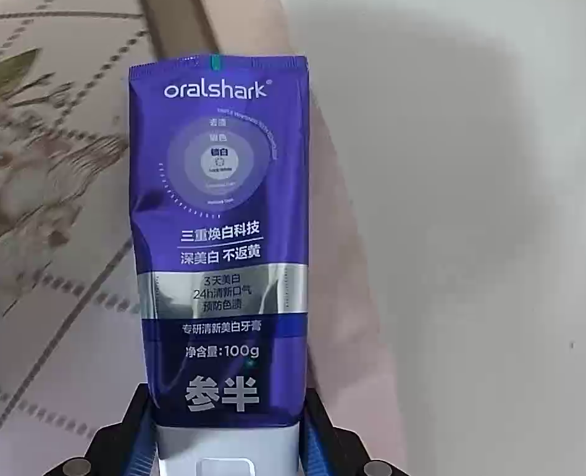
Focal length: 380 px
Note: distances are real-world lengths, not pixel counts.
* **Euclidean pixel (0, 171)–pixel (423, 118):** 0.157 m
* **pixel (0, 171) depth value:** 0.110 m
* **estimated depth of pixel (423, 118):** 0.131 m
